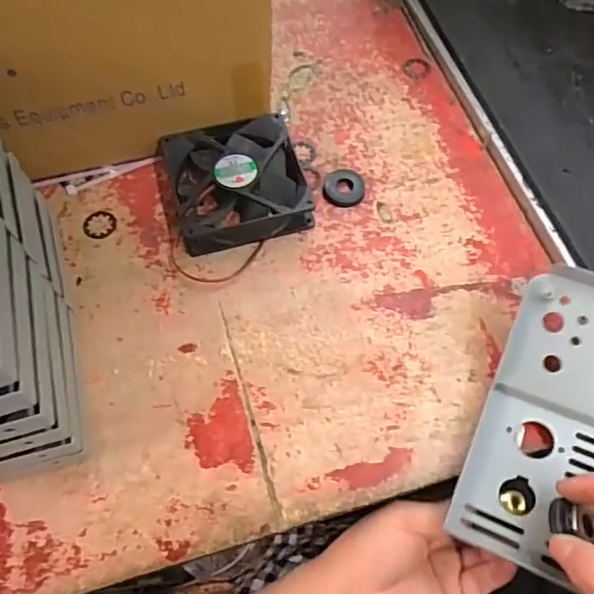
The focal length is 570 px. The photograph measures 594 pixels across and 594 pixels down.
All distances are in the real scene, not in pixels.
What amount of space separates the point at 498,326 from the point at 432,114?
191 mm

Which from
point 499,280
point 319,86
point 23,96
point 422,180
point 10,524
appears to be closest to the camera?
point 10,524

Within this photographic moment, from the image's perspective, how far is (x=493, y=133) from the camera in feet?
1.456

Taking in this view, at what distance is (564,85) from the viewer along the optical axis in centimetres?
47.1

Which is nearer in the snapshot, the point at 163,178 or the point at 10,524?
the point at 10,524

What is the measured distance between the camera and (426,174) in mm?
436

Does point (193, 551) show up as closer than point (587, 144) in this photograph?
Yes

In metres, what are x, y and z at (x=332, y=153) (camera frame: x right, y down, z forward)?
(0.027, -0.111, 0.442)

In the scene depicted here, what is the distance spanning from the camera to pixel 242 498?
323 millimetres

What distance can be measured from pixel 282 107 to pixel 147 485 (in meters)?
0.307

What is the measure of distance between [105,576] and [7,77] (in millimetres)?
290

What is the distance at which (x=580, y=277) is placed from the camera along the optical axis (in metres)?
0.348

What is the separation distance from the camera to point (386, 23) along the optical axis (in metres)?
0.518

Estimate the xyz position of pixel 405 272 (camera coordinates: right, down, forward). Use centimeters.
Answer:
(7.4, -1.7, 39.4)

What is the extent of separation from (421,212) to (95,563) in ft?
1.005

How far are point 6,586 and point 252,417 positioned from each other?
15.4cm

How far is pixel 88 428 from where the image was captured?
0.339 m

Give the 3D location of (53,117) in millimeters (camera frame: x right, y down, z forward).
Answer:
(-158, -116, 371)

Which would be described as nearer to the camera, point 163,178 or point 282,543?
point 163,178

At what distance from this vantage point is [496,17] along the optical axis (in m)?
0.509

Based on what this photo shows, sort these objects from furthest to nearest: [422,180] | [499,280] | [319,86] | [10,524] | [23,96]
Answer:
[319,86], [422,180], [499,280], [23,96], [10,524]

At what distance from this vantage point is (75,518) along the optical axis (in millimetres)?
316

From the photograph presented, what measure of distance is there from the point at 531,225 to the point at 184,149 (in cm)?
25.8
